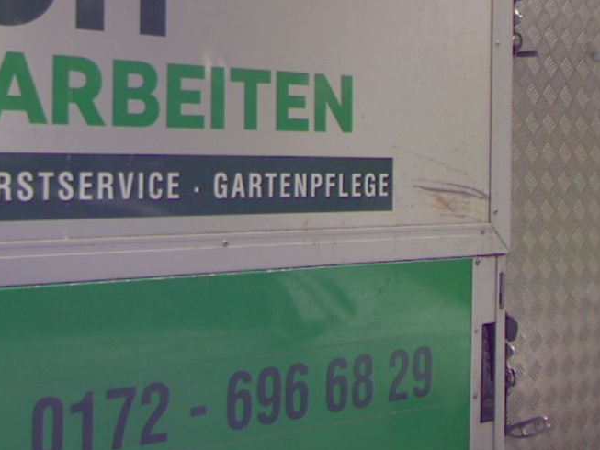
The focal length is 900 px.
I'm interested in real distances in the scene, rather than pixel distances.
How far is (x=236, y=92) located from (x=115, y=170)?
0.36 m

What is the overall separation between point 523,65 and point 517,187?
27cm

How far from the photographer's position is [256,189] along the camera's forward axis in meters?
1.63

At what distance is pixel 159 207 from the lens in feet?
4.77

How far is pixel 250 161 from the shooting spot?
162 centimetres

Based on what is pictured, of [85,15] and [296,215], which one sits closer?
[85,15]

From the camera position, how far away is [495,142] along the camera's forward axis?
2125 millimetres

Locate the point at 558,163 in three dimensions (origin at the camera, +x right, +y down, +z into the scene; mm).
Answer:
(580, -142, 2176)

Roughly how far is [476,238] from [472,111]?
0.27 m

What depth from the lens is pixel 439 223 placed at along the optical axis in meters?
2.06

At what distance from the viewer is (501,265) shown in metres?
2.11

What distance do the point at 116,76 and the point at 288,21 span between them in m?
0.39

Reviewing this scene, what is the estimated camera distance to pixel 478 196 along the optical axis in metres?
2.10

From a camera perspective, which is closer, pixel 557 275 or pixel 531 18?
pixel 531 18

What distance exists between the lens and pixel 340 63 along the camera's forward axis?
1.79 metres

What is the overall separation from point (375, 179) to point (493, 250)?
0.42 metres

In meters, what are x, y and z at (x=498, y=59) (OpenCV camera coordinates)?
(0.44, -0.36, 2.12)

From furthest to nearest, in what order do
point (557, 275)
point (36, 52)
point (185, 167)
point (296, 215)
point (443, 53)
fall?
1. point (557, 275)
2. point (443, 53)
3. point (296, 215)
4. point (185, 167)
5. point (36, 52)

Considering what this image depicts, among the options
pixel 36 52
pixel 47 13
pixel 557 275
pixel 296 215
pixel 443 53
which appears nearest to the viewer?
pixel 36 52

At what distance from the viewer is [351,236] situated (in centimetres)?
181

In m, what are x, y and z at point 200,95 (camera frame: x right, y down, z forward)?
(-0.16, -0.21, 1.49)

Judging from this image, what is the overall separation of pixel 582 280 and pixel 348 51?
0.89m

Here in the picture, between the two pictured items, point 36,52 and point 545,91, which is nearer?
point 36,52
